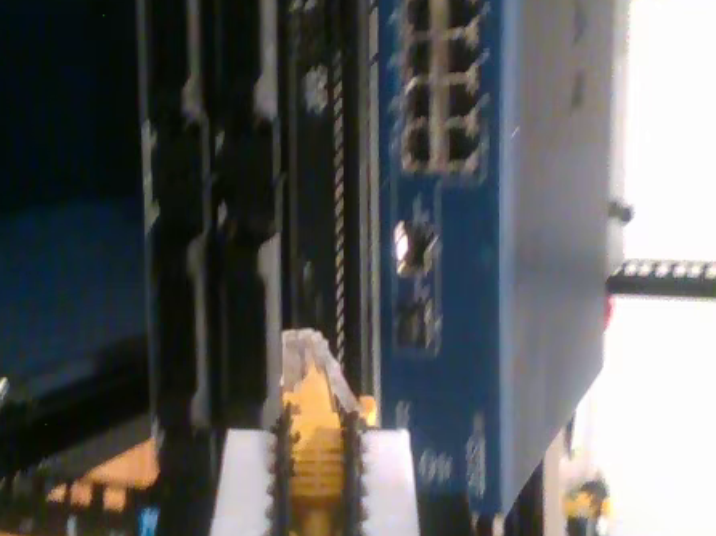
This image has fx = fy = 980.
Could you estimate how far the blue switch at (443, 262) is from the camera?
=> 33.5 cm
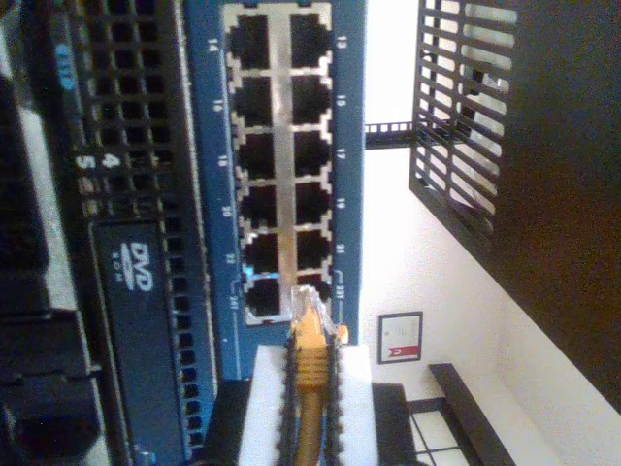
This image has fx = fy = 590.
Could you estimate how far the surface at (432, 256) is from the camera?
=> 406.0 cm
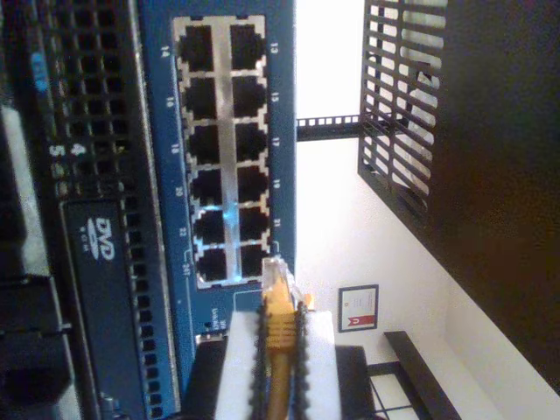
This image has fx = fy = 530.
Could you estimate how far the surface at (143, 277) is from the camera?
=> 16.8 cm
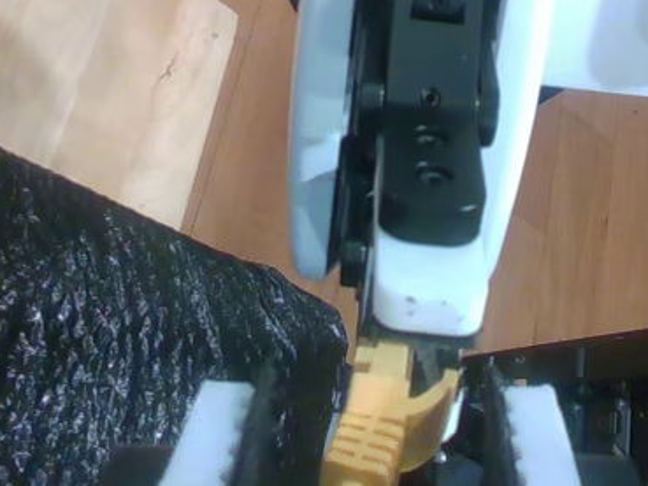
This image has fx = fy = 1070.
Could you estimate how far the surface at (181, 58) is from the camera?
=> 69.6 cm
